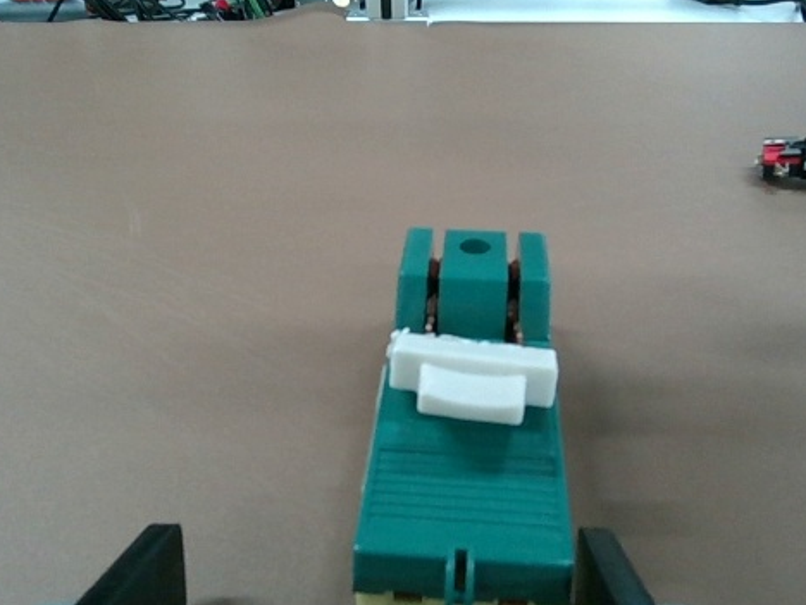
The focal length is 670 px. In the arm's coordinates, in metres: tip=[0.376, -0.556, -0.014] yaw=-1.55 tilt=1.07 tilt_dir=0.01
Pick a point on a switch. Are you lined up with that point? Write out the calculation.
Switch: at (465, 471)
Where the gripper would land if it went straight down: (380, 565)
Error right in the image ~ 0.020 m
Error up in the image ~ -0.003 m
Image right, in the arm's axes = (cos(yaw), sin(yaw)) = (cos(-1.55), sin(-1.55)) = (0.021, -1.000)
Image up, in the arm's axes = (-sin(yaw), cos(yaw)) = (1.000, 0.021)
Move = error right * image right + error up * image up = 0.020 * (0.021, -1.000) + (-0.003) * (1.000, 0.021) = (-0.003, -0.020) m
Target = tip + move = (0.376, -0.556) + (-0.003, -0.020) = (0.373, -0.576) m
Length of the move = sqrt((-0.003)**2 + (-0.020)**2) = 0.02022 m
Lined up (within 0.02 m)? 0.02022 >= 0.02, so no
